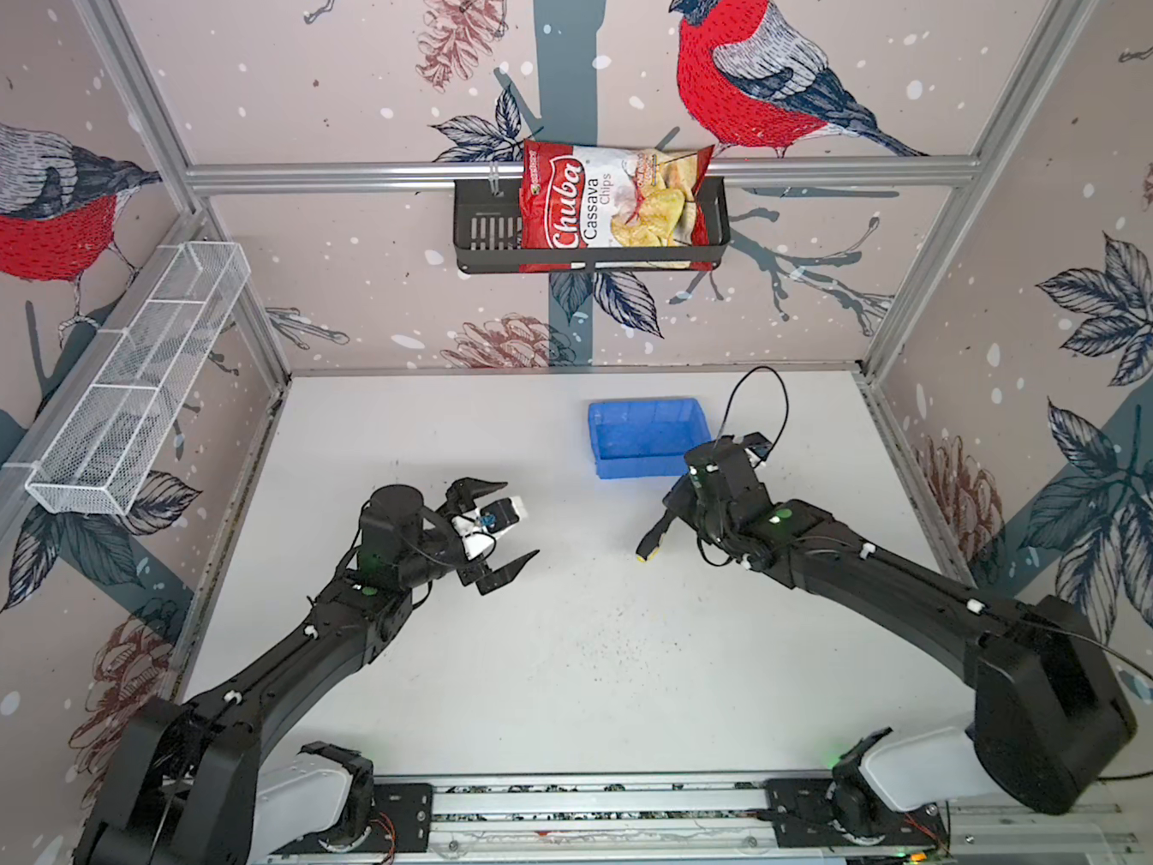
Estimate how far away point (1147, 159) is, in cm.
68.3
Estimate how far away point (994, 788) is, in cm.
47.0
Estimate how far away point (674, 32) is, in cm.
83.9
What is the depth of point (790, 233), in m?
1.06
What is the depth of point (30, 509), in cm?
63.7
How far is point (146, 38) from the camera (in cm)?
81.1
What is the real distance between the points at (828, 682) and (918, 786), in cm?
23.7
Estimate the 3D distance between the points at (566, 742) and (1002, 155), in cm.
103.4
